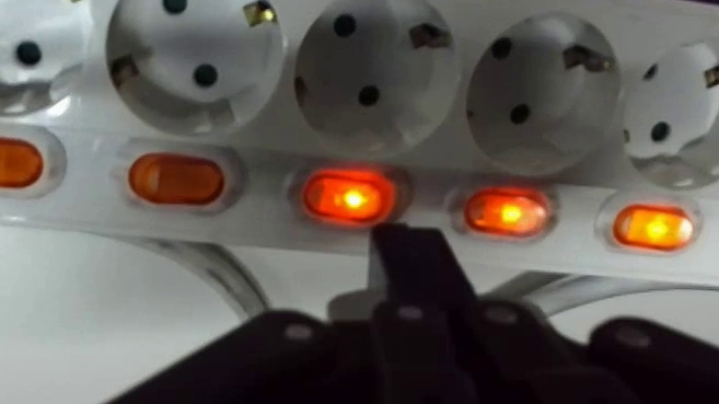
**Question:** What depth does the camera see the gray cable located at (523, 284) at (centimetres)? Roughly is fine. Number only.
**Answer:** 25

